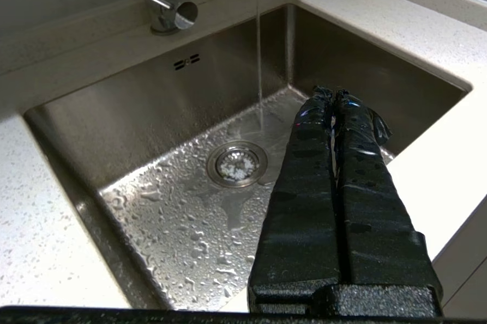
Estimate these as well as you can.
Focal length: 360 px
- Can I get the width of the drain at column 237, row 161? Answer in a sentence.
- It measures about 11.3 cm.
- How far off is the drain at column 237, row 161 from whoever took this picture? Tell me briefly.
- 68.6 cm or so.
